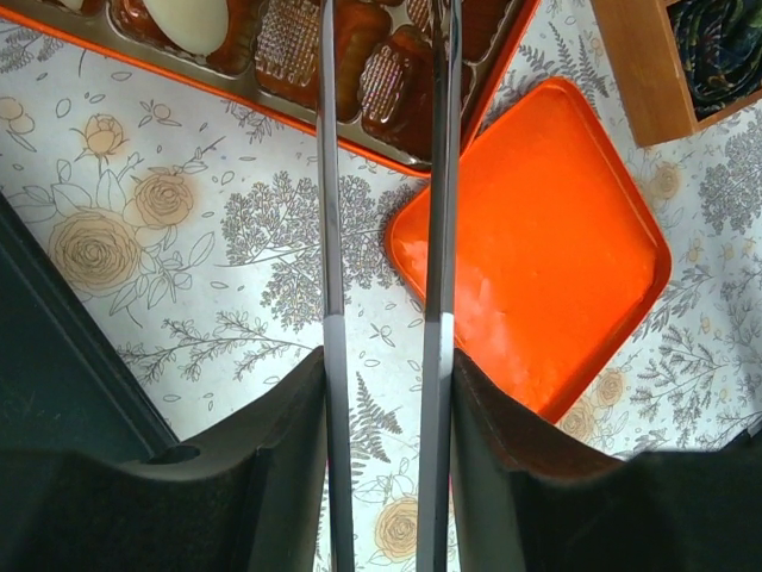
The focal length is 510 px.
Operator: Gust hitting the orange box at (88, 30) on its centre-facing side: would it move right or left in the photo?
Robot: left
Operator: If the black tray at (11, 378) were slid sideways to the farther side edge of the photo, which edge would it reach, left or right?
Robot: right
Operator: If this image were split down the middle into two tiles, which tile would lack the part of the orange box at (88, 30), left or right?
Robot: right
